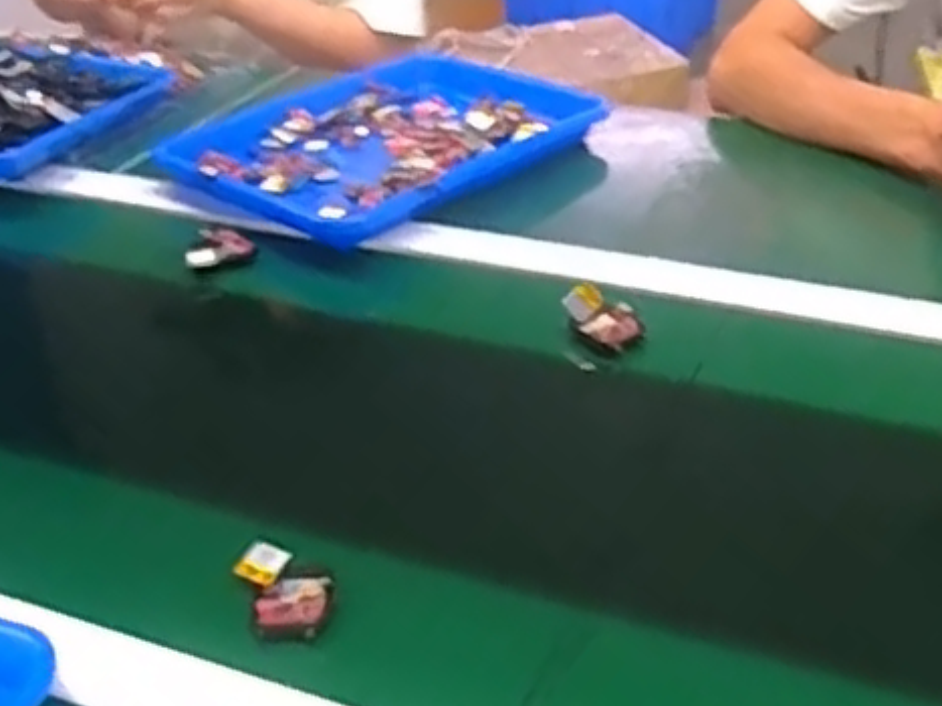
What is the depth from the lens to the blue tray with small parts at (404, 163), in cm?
107.1
